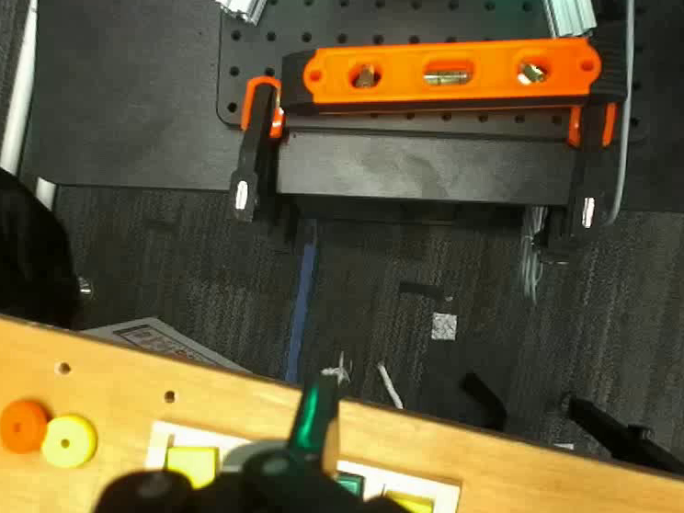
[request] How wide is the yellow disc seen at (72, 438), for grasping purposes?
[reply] 38 mm
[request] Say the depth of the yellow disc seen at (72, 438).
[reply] 483 mm
